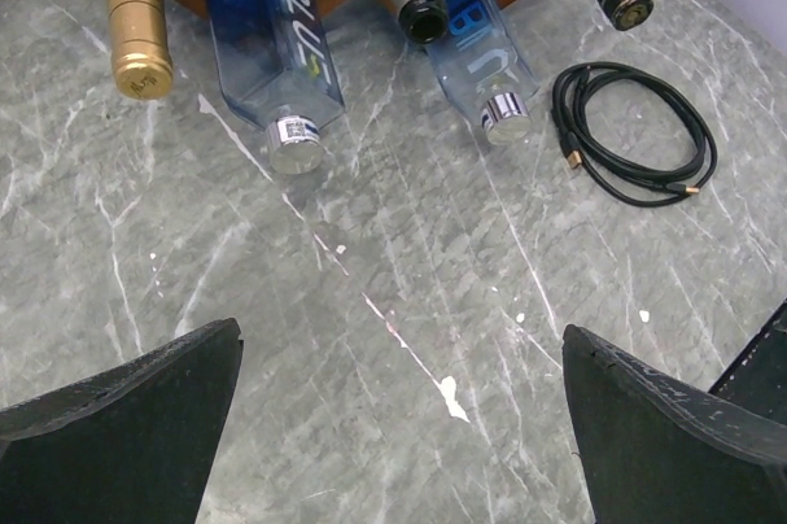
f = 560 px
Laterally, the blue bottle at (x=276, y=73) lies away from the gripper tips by 85 mm left.
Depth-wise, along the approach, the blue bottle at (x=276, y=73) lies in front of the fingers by 227 mm.
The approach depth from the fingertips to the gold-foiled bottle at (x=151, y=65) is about 176 mm.
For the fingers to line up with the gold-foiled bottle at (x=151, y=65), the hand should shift 133 mm left.
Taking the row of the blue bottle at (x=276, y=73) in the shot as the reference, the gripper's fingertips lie below it.
